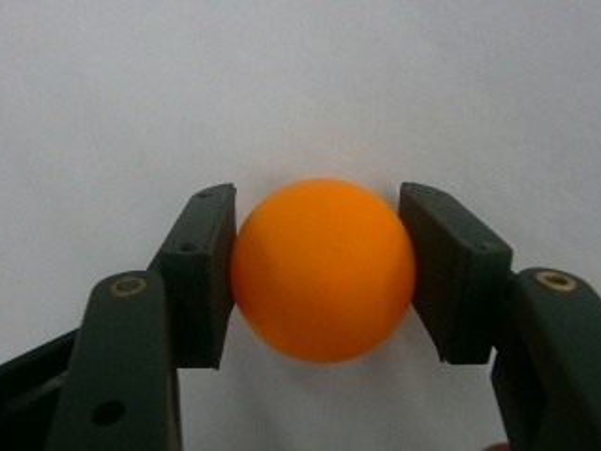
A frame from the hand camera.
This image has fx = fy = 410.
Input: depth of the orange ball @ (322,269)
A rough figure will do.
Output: 83 mm.
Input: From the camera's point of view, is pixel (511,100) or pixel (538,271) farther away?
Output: Pixel (511,100).
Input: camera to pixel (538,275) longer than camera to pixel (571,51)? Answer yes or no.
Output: No.
